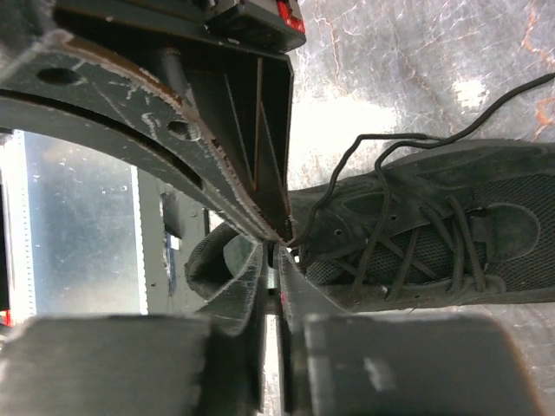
Question: The shoe at (416,234) and the spot at (90,199): which one is nearer to the camera?
[1] the spot at (90,199)
[2] the shoe at (416,234)
Answer: 2

Question: What's the distance to the spot at (182,152) from the camera position?
[1] 2.9 centimetres
[2] 19.7 centimetres
[3] 10.4 centimetres
[4] 5.5 centimetres
Answer: 3

Question: Camera distance of the spot at (232,81)?
[1] 3.3 centimetres
[2] 1.7 centimetres
[3] 6.3 centimetres
[4] 12.3 centimetres
Answer: 4

Question: The spot at (244,258) and the spot at (540,243): which of them is farther from the lens?
[1] the spot at (540,243)
[2] the spot at (244,258)
Answer: 2

Question: Distance from camera: which is greater, the spot at (147,247) or the spot at (285,139)?
[1] the spot at (147,247)
[2] the spot at (285,139)
Answer: 1

